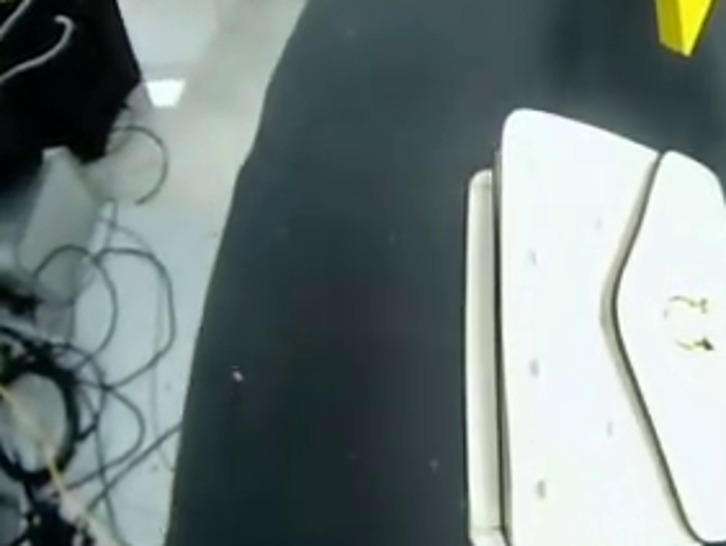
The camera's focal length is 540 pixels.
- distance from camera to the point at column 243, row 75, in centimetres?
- ~129.5cm
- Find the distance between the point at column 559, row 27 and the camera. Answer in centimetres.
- ~35.7cm
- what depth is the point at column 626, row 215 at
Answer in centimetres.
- ~22.7cm
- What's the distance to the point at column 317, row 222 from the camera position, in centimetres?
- ~28.7cm
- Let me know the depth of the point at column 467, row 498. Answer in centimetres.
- ~23.1cm
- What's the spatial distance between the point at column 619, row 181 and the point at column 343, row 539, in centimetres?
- ~20.7cm
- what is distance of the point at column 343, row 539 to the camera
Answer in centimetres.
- ~22.5cm
